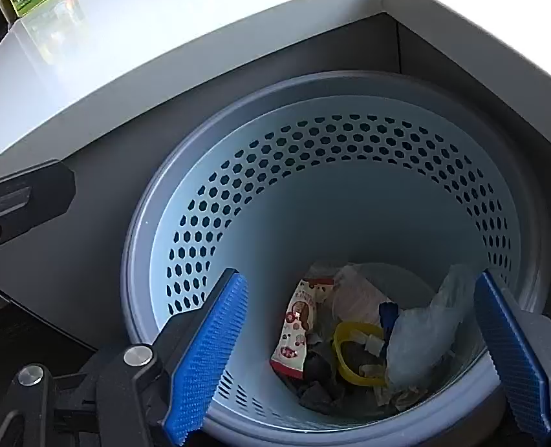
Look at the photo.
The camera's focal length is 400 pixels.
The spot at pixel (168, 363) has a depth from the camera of 82 millimeters.
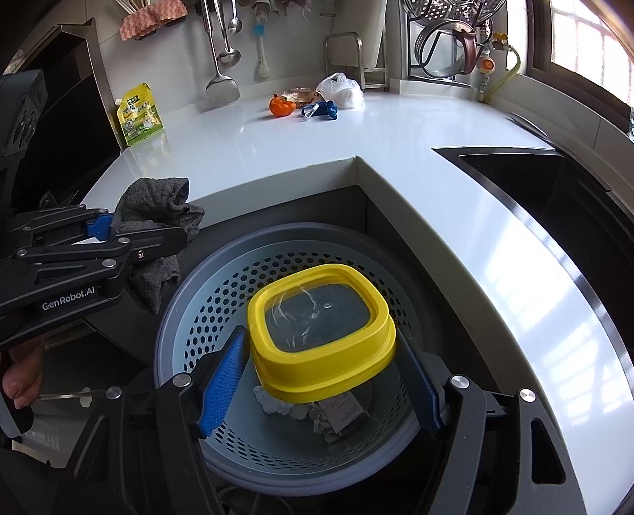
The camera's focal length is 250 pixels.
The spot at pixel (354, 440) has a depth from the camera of 277 millimeters.
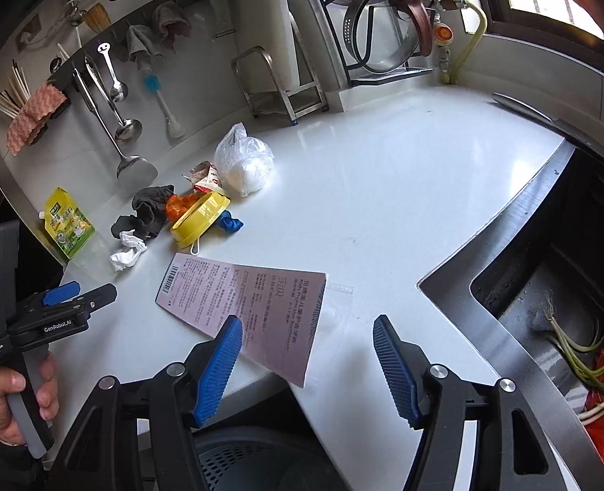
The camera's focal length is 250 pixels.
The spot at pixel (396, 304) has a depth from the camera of 136 millimeters.
